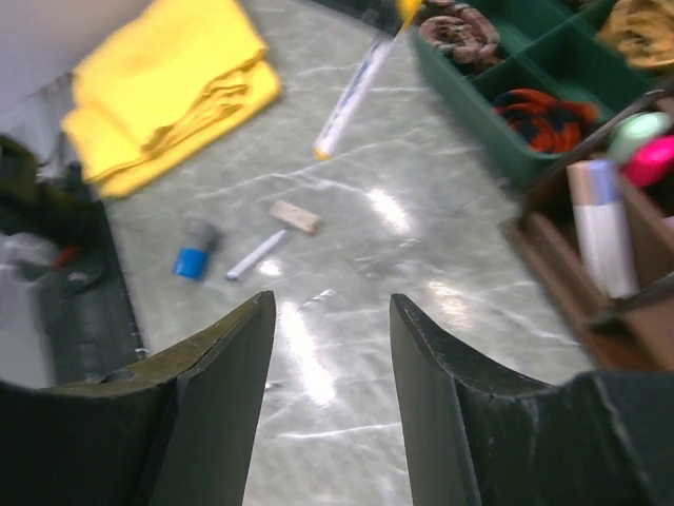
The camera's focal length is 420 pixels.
Subtracting the depth of the surface at (600,179) from that of the surface at (250,151) gives 23.3 cm.
The surface at (423,347) has a depth from the camera of 9.3 cm.
From the lens, the surface at (71,367) is about 47.0 cm away.
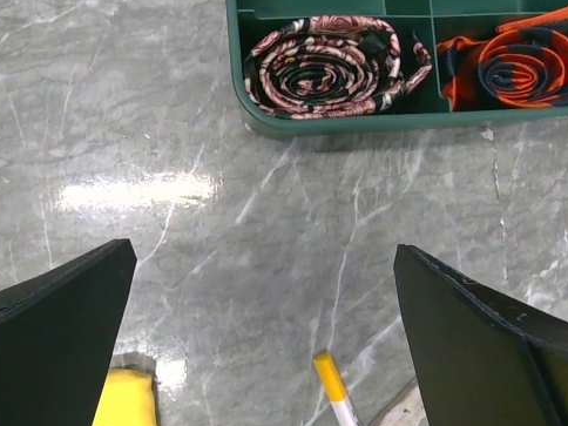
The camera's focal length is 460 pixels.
The surface at (347,60) has a depth from the camera of 27.5 cm.
From the lens, the surface at (161,326) is about 30.5 cm away.
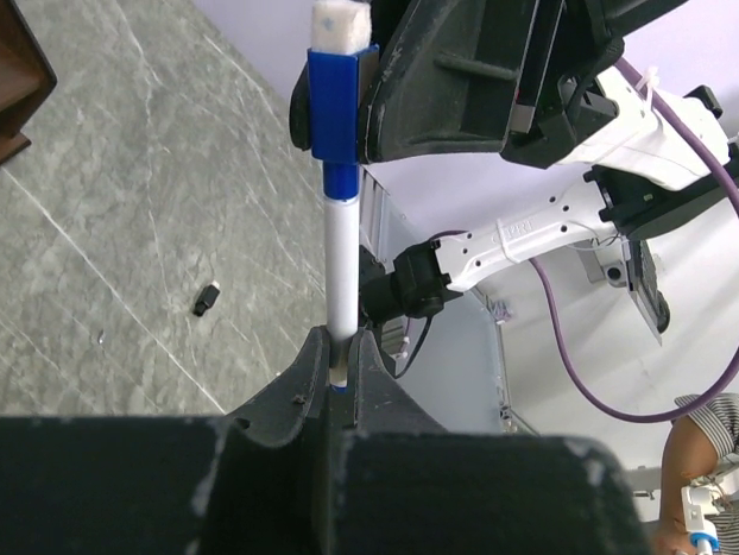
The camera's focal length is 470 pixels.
The surface at (209,231) has a depth from the camera of 48.9 cm.
From the lens, the surface at (202,411) is about 40.5 cm away.
